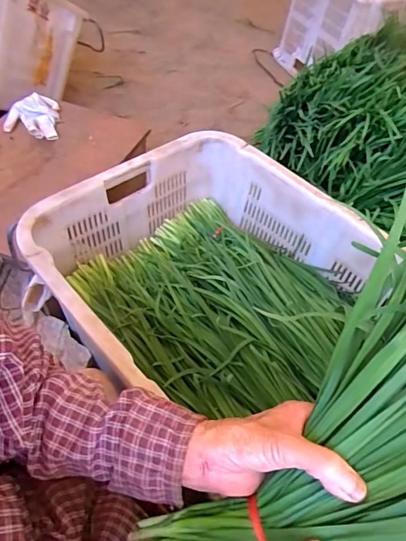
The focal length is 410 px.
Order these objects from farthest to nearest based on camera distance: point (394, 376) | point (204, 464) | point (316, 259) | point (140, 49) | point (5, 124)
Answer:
point (140, 49) > point (5, 124) > point (316, 259) > point (204, 464) > point (394, 376)

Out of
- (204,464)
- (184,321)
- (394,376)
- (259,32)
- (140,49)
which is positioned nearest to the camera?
(394,376)

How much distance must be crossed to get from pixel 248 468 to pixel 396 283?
175 mm

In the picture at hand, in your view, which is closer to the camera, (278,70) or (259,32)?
(278,70)

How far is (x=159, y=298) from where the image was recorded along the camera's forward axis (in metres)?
0.667

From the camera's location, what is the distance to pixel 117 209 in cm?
76.9

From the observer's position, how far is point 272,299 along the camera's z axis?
70.7 cm

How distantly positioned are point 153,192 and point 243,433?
593 mm

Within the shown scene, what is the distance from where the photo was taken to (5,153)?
0.853 m

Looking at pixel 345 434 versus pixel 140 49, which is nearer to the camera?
pixel 345 434

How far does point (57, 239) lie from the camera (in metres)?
0.702

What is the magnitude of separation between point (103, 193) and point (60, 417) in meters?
0.458

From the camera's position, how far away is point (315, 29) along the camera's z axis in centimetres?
153.9

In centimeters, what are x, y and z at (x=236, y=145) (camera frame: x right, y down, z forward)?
(6.7, -24.8, 80.3)

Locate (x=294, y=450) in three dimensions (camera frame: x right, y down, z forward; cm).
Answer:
(6.4, 12.5, 28.2)

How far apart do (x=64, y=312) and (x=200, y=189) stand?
38.9 centimetres

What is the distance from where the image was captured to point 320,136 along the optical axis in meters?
0.923

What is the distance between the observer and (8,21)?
102.3 centimetres

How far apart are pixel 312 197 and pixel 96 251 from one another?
421 mm

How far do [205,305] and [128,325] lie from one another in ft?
0.432

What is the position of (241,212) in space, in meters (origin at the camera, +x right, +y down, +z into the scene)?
(0.084, -0.128, 0.891)

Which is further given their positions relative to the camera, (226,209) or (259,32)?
(259,32)

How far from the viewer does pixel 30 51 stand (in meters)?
1.129
